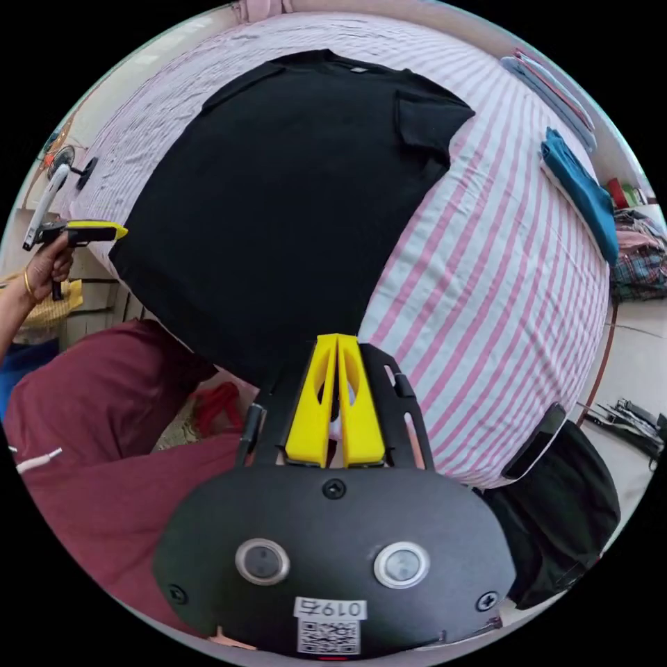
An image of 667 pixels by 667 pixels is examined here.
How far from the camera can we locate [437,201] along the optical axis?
10.46 inches

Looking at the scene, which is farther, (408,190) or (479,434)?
(479,434)

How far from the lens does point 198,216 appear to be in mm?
270

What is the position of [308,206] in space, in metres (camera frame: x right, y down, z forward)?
(-0.044, -0.209, 0.268)

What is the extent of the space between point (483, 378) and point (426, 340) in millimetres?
139

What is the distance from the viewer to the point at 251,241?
27.6 cm

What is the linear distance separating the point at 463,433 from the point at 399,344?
0.240 metres

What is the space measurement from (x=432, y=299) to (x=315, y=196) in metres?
0.252

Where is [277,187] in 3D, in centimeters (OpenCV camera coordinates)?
(-10.0, -25.3, 26.3)

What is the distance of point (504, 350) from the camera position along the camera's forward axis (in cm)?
28.7

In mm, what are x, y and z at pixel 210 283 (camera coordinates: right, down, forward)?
(-215, -92, 283)

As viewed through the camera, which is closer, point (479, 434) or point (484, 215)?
point (484, 215)

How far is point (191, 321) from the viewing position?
293mm

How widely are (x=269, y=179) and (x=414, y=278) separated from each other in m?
0.303

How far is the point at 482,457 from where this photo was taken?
0.334 metres

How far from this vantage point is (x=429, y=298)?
0.965 ft

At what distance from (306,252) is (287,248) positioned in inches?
1.21

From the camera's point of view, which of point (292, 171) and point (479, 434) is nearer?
point (292, 171)

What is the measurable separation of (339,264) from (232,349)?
0.221m

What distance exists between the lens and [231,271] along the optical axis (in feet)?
0.922

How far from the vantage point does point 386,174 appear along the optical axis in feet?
0.834
